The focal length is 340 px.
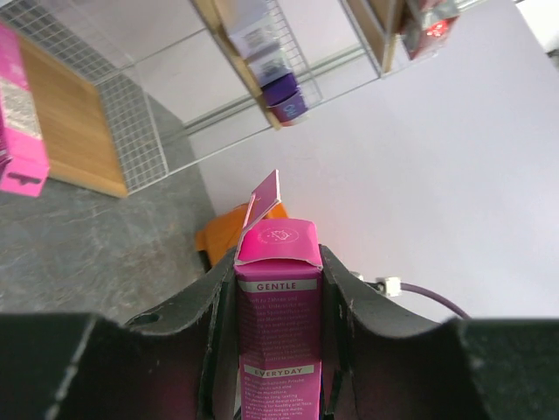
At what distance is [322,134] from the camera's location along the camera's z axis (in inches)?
36.06

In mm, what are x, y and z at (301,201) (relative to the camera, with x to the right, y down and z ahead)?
(46, -25, 906)

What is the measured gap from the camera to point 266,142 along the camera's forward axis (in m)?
0.938

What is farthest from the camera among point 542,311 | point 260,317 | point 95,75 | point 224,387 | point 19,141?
point 542,311

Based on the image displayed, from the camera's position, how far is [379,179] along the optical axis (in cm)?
88.0

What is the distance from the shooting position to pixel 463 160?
85.3 centimetres

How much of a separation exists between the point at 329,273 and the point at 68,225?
1.205ft

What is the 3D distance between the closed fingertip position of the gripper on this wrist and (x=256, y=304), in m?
0.038

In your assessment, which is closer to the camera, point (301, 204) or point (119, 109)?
point (119, 109)

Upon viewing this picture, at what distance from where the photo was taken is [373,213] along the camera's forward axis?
87.4 cm

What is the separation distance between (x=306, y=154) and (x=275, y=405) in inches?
32.37

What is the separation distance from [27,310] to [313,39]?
2.581 ft

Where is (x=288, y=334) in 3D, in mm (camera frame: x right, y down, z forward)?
(1, 43, 120)

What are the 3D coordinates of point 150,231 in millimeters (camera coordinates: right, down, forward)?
(-212, 32, 540)

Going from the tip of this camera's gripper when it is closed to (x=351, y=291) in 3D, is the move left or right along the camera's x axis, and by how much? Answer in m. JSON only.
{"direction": "right", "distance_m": 0.020}

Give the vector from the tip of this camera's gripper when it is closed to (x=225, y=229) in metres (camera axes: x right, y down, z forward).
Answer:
(-0.114, 0.018, 0.525)

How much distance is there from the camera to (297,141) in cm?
92.5

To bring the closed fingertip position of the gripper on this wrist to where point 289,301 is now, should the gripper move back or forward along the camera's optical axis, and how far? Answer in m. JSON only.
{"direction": "back", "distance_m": 0.034}

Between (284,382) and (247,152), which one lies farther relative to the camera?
(247,152)

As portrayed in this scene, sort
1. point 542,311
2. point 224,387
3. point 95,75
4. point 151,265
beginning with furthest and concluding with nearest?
point 542,311 → point 95,75 → point 151,265 → point 224,387

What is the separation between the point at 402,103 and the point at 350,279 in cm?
89.3

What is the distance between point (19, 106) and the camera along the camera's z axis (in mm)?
308

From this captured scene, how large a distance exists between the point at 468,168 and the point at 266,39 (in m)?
0.737

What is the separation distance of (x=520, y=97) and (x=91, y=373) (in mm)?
1059

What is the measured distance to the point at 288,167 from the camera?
921mm

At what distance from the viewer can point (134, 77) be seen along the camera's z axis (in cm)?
70.4

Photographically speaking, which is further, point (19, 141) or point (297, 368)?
point (19, 141)
